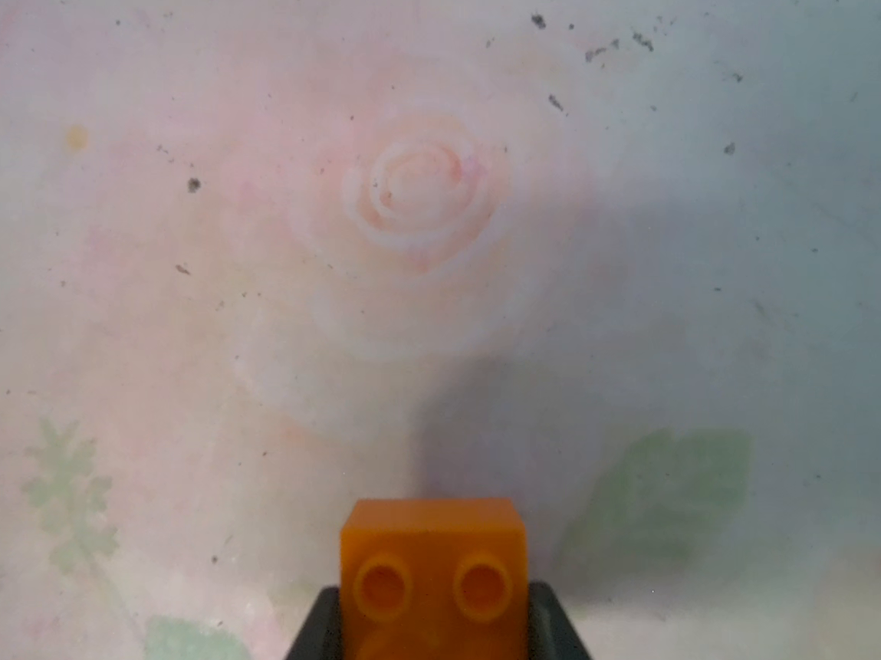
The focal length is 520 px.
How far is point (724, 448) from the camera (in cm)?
12.5
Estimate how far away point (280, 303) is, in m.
0.130
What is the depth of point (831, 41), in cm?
13.0
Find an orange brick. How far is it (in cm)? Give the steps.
Location: (432, 567)
Edges: (343, 627), (526, 626)
Span in pixels = √((526 - 343)² + (627 - 626)²) = 183 px
True span ≈ 2.8 cm
Distance = focal length × true span / span in pixels = 520 × 2.8 / 183 = 8.0 cm
